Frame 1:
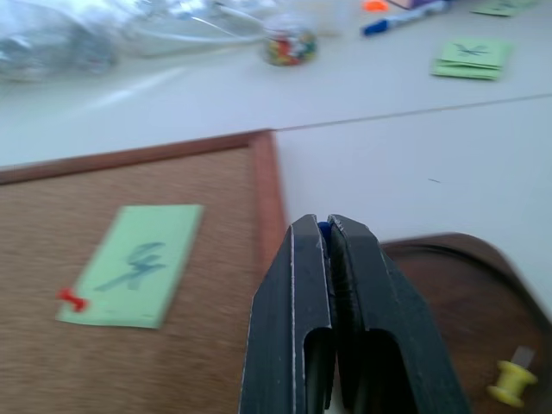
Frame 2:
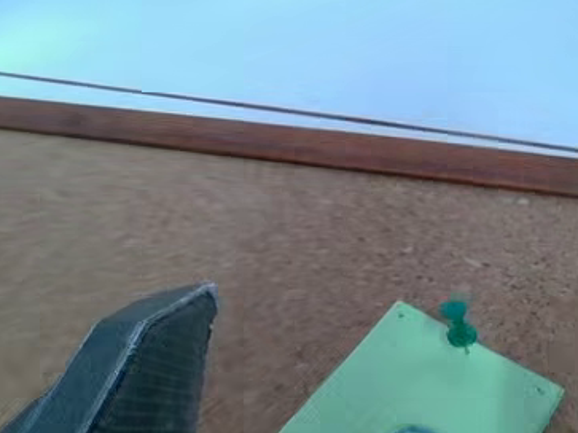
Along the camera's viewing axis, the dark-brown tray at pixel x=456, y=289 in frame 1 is 148 mm out.
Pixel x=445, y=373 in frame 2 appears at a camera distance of 160 mm.
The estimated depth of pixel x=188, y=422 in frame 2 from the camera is 87 mm.
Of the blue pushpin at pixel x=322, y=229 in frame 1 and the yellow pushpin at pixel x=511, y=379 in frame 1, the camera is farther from the yellow pushpin.
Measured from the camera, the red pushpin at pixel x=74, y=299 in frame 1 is 169 mm away.
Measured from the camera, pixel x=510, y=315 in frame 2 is 169 mm away.
